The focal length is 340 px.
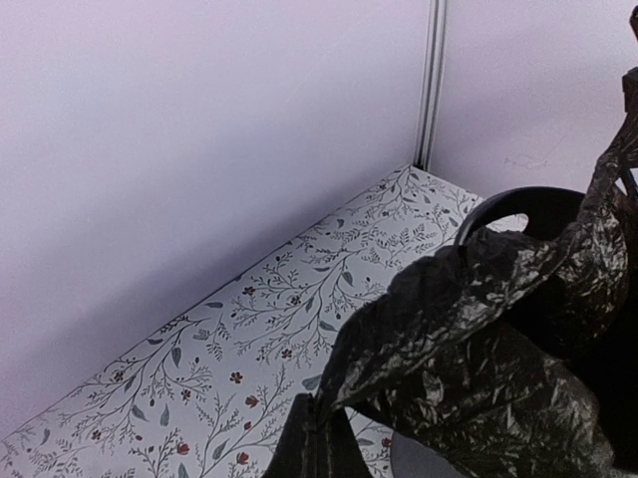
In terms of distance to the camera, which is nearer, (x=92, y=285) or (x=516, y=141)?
(x=92, y=285)

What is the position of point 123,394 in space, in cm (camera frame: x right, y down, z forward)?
(-26.1, 21.7, 37.4)

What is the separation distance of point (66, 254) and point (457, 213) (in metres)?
0.66

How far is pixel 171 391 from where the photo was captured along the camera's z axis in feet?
1.26

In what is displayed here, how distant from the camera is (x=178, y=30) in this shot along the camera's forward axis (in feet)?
0.95

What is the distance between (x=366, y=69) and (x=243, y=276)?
0.41 meters

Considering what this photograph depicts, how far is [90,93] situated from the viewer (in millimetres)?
256

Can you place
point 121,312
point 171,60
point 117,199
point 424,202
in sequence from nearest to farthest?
point 171,60 < point 117,199 < point 121,312 < point 424,202

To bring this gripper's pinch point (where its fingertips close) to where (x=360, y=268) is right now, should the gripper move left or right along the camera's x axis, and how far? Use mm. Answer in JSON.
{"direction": "right", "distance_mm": 71}

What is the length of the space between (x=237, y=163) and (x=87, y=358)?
1.130 feet

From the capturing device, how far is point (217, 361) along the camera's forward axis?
16.55 inches

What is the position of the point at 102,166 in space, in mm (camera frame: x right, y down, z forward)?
(-222, -70, 301)

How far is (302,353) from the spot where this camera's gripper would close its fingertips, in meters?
0.35

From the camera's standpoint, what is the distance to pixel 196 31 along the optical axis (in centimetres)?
30.3

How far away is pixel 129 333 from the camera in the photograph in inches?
16.44

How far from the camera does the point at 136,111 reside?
0.30 m

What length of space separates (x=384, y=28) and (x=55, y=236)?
0.58 metres

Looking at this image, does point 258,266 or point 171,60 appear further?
point 258,266

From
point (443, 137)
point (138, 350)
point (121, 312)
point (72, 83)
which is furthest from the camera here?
point (443, 137)

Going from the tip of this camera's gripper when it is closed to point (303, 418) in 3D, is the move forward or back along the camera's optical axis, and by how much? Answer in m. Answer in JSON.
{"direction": "back", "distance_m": 0.018}

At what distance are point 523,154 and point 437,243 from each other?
29.8 centimetres

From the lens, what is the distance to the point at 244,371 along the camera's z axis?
1.344 feet

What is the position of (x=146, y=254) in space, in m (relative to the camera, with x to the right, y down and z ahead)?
(-0.214, 0.025, 0.391)

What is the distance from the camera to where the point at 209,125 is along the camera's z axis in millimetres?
378

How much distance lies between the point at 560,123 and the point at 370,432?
0.64 m

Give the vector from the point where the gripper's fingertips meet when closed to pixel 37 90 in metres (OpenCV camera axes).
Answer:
(-0.250, -0.181, 0.121)

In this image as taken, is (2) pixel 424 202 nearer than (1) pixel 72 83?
No
